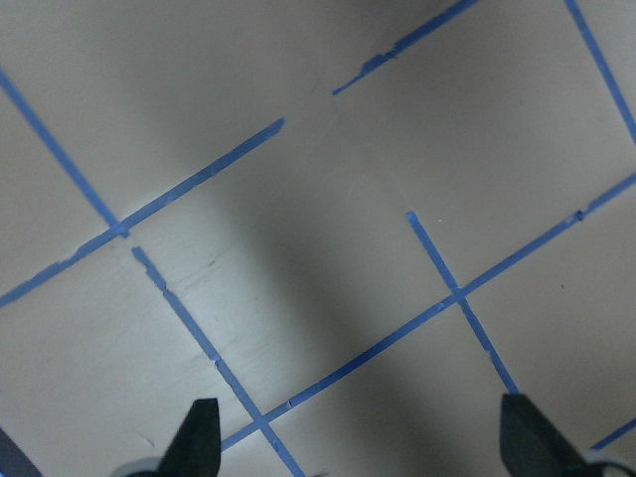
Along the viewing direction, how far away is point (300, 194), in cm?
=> 44.0 cm
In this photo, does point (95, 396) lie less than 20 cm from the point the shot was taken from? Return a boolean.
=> false
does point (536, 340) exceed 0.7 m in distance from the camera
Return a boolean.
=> false
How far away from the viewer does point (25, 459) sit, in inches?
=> 17.6 in
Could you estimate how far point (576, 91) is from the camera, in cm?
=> 45.8 cm
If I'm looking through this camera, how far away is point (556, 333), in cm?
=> 49.5 cm
